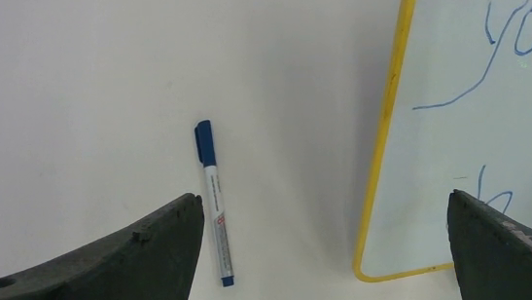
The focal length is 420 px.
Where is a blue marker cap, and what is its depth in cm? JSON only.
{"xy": [203, 135], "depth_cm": 36.7}
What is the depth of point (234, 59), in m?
0.403
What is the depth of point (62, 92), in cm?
35.3
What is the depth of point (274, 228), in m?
0.362
